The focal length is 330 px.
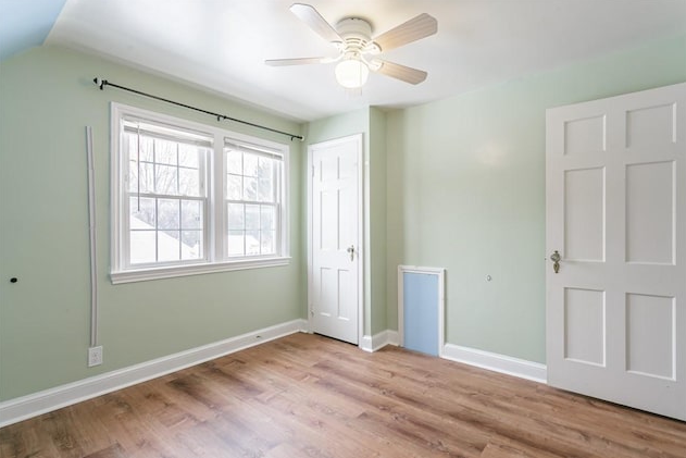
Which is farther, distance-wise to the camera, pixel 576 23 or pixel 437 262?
pixel 437 262

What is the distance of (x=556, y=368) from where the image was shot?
256 cm

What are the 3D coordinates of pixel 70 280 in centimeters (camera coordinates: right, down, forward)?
(-192, 36, 235)

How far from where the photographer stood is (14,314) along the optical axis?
2137 millimetres

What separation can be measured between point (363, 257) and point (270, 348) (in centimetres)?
135

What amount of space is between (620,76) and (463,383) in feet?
8.51

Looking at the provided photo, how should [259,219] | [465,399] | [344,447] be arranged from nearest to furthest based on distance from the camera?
1. [344,447]
2. [465,399]
3. [259,219]

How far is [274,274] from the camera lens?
3.79 meters

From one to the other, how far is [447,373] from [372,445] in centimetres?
120

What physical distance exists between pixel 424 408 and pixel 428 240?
1.57 metres

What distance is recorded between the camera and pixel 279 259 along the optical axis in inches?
151

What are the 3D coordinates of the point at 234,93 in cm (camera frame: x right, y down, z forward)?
(-103, -130, 317)

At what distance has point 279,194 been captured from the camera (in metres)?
3.91

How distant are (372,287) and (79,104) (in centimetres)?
289

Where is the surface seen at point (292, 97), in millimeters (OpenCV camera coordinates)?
(-490, -1295, 3260)

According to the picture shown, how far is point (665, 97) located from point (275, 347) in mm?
3761

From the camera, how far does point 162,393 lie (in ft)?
8.26

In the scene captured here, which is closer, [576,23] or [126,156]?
[576,23]

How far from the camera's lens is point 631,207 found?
229cm

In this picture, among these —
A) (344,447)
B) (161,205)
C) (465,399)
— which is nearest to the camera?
(344,447)

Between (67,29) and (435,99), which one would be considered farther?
(435,99)

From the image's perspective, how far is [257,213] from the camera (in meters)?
3.68

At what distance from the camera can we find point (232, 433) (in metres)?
2.05
